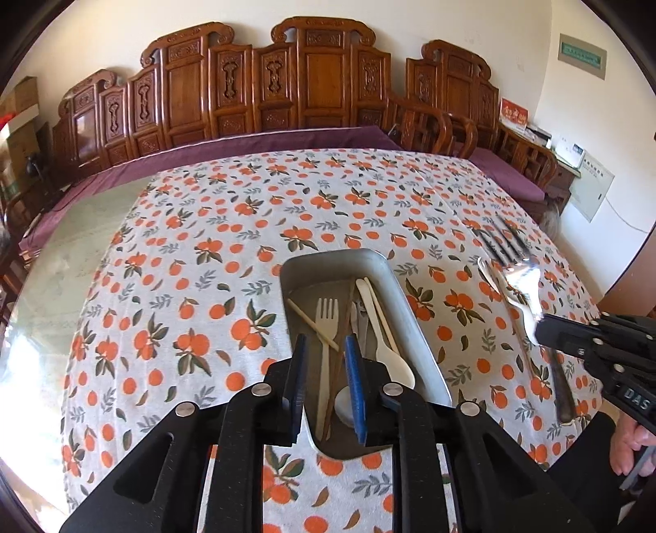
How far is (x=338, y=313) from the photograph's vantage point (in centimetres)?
29.2

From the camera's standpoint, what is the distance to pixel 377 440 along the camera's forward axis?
0.065 meters

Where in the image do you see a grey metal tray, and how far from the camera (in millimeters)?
[414,323], 232 millimeters

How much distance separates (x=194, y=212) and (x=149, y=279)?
0.546 feet

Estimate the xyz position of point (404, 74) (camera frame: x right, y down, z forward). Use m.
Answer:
(0.426, -1.128, 1.005)

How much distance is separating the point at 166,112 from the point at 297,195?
1.116 metres

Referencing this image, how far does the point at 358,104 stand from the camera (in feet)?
3.491

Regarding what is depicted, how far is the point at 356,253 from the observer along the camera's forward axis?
293 mm

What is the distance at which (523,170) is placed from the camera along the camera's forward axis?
1050 millimetres

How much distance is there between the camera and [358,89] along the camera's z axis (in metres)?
1.014

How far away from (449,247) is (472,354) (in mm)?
194

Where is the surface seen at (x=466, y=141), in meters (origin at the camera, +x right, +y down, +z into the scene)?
(0.524, -0.521, 0.745)

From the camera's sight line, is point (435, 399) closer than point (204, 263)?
Yes

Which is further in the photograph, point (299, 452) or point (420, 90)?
point (420, 90)

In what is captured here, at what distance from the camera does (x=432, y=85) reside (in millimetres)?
1024

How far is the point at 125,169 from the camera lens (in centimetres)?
85.9

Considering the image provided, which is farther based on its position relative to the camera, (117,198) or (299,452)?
(117,198)

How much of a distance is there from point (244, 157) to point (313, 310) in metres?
0.503

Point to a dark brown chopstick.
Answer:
(342,349)
